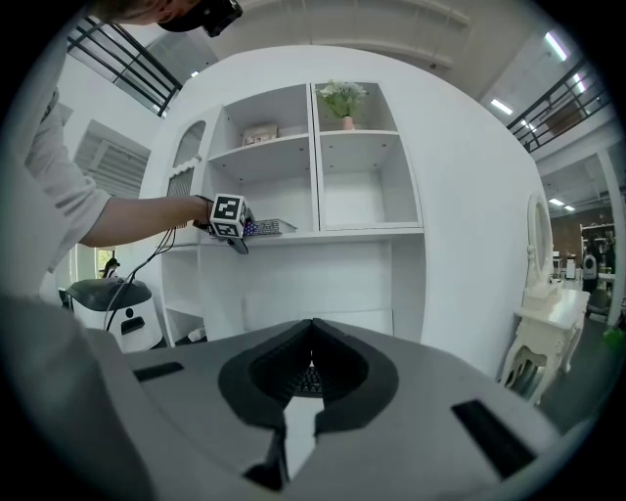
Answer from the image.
- I need the actual distance from point <333, 315> to point <230, 275>, not the on-screen one. Answer in a sentence.
- Point <230, 275> lies at a distance from point <333, 315> of about 466 millimetres.
- what depth is point <343, 158> at
Answer in a sentence.
- Point <343, 158> is at a depth of 499 millimetres.
- Report the depth value at point <333, 315>. Answer in a sentence.
- The estimated depth of point <333, 315> from the camera is 587 millimetres.
- Find the real distance, not the image one, between point <370, 328> and point <285, 274>. Answer in a sentence.
- Measured point to point, point <370, 328> and point <285, 274> are 425 millimetres apart.
- How far does point <285, 274> lie from the point of view of this shot? Answer in a sentence.
- The z-distance from the camera to point <285, 274> is 625 millimetres.
- Please report the distance between the lens and point <431, 331>. Answer in a sentence.
- Relative to the camera, point <431, 331> sits at a depth of 506 millimetres.
